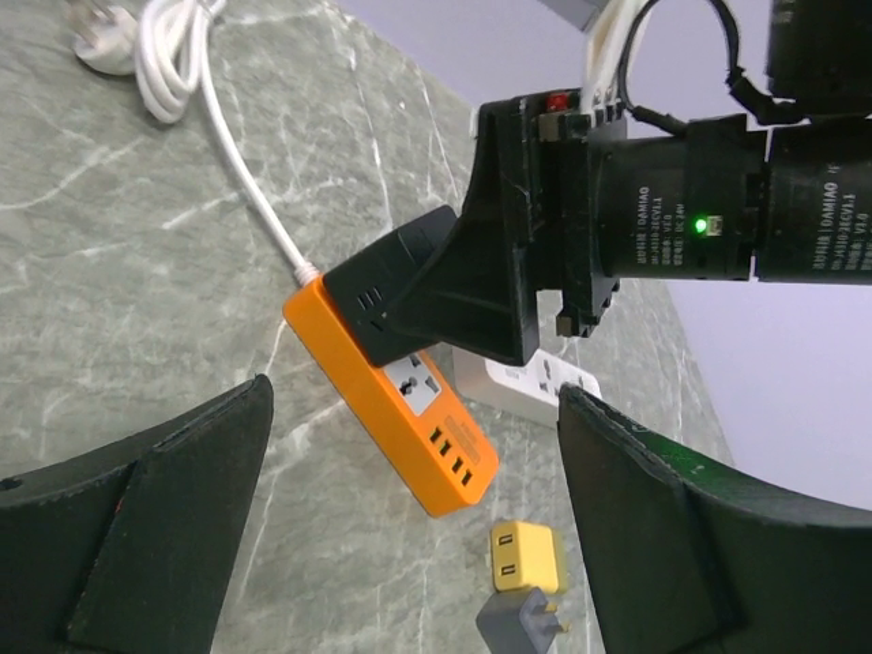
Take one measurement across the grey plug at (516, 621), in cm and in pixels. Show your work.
Real size ≈ 4.7 cm
Edges: (476, 621), (557, 621)
Size in pixels = 557 - 476 = 81 px
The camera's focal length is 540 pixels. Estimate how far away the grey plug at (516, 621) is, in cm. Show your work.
Distance from the camera = focal length * real size / size in pixels = 540 * 4.7 / 81 = 31.3 cm
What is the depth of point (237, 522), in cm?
12.6
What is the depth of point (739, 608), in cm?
6.3
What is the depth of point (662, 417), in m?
0.644
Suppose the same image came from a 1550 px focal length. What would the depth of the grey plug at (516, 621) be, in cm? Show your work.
Distance from the camera = focal length * real size / size in pixels = 1550 * 4.7 / 81 = 89.9 cm
